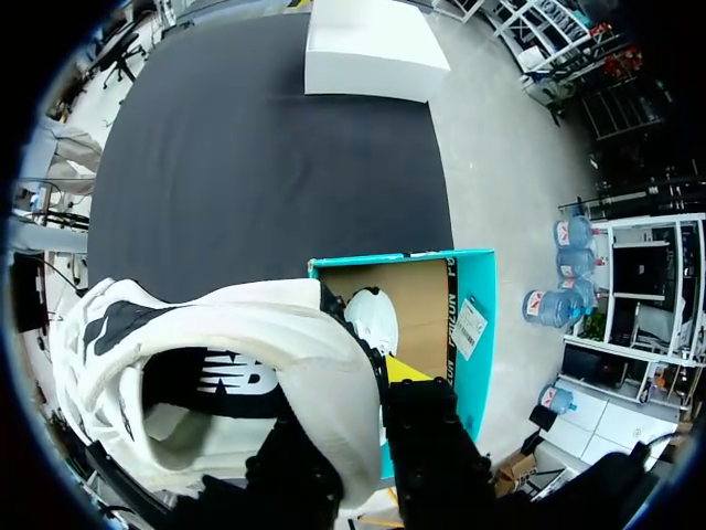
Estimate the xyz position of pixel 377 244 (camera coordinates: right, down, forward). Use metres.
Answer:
(0.016, -0.053, 0.451)

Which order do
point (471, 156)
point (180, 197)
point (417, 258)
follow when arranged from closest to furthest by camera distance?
point (417, 258) → point (180, 197) → point (471, 156)

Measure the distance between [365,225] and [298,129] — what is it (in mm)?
255

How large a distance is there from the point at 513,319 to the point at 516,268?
39.6cm

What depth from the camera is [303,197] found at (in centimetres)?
41.3

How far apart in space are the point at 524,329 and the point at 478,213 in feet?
3.439

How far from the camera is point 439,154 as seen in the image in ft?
1.591

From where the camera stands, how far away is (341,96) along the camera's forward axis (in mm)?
422

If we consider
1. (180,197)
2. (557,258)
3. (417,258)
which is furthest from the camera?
(557,258)

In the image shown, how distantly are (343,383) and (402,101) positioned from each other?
1.999 feet

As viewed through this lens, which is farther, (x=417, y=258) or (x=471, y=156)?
(x=471, y=156)

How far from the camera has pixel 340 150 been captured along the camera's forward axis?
0.427 meters

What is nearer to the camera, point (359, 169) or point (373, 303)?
point (373, 303)

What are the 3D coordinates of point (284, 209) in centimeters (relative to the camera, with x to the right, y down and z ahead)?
(-16.1, -11.7, 40.4)

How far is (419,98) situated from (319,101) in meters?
0.248

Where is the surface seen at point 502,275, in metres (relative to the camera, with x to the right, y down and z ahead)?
(0.963, 0.027, 1.489)

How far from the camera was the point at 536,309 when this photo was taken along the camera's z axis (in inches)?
55.97

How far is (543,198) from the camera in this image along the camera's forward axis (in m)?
1.643

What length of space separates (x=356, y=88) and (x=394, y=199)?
0.932 ft

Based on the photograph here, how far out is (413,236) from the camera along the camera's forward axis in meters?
0.469

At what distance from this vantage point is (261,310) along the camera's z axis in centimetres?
8.3

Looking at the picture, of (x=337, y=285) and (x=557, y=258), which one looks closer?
(x=337, y=285)

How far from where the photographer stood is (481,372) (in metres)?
0.368
